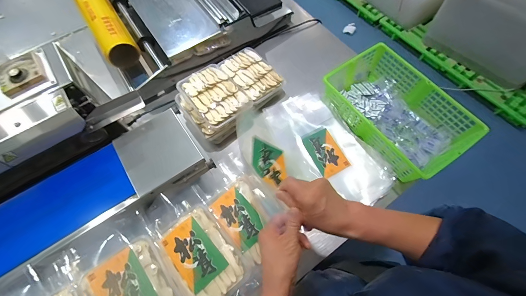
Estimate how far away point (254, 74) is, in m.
0.70
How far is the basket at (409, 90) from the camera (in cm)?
64.3
